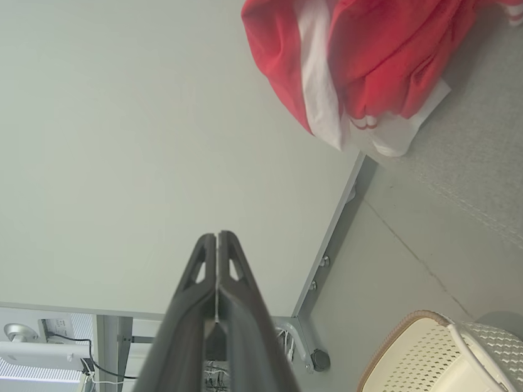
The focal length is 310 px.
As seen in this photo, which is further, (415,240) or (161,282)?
(161,282)

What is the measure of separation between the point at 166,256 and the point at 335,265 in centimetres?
50.3

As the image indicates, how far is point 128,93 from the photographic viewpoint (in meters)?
0.639

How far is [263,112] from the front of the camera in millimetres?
734

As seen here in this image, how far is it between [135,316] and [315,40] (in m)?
0.953

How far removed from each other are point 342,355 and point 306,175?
0.505m

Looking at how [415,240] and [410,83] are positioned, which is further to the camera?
[415,240]

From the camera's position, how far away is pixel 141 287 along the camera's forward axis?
884 mm

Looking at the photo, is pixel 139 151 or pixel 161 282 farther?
pixel 161 282

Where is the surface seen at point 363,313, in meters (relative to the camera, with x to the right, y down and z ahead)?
(0.251, 0.296, 0.832)

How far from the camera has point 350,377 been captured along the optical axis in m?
0.852

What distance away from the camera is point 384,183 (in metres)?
0.800

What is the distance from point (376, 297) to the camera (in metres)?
0.791

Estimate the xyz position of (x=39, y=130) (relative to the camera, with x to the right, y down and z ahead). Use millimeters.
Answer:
(-494, -145, 620)

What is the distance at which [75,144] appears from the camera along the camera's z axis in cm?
65.6

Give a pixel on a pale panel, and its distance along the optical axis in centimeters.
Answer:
[64,120], 62.6 centimeters

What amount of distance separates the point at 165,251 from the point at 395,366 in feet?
1.916

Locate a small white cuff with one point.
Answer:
[516, 12]

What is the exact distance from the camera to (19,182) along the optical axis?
65.6 centimetres
